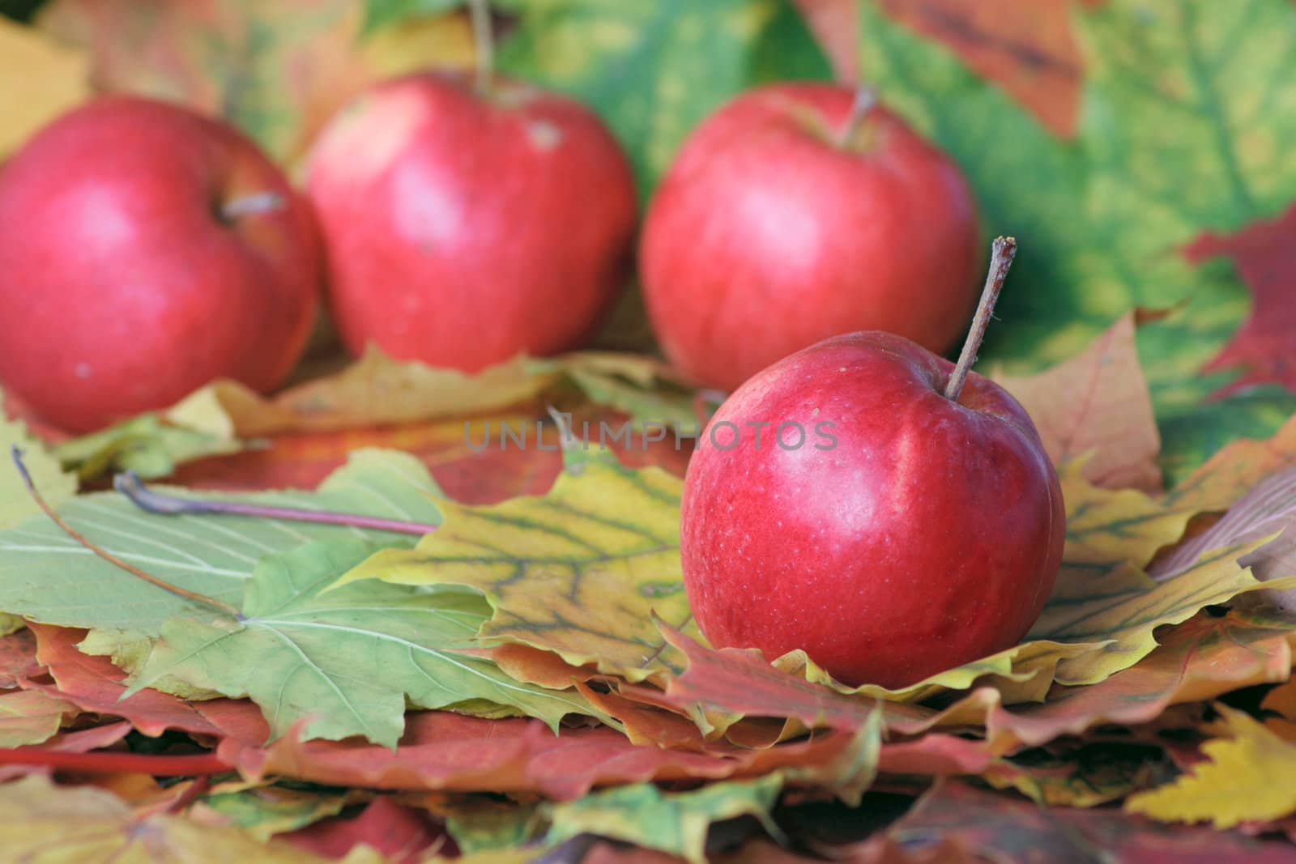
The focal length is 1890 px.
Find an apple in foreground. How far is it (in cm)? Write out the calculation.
Location: (871, 516)
Edges: (684, 504), (1062, 524)
Size in the image = √((1062 - 684)² + (524 - 504)²) = 379 px
Actual size ≈ 5.8 cm
Depth = focal length · actual size / size in the image = 1890 · 5.8 / 379 = 28.9 cm
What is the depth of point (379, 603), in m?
0.33
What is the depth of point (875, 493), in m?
0.28
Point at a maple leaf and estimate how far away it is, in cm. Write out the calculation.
Location: (345, 650)
Edges: (162, 635), (594, 712)
Size in the image = √((594 - 162)² + (712 - 635)²) = 439 px
Actual size ≈ 7.2 cm
Depth = focal length · actual size / size in the image = 1890 · 7.2 / 439 = 31.0 cm
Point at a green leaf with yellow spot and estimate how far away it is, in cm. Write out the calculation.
Location: (567, 565)
Edges: (356, 568), (678, 570)
Size in the image = √((678 - 356)² + (570 - 568)²) = 322 px
Actual size ≈ 5.5 cm
Depth = focal length · actual size / size in the image = 1890 · 5.5 / 322 = 32.3 cm
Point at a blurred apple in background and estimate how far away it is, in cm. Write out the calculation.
Location: (803, 233)
Edges: (641, 265), (972, 202)
Size in the image = √((972 - 641)² + (265 - 202)²) = 337 px
Actual size ≈ 7.7 cm
Depth = focal length · actual size / size in the image = 1890 · 7.7 / 337 = 43.2 cm
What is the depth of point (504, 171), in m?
0.45
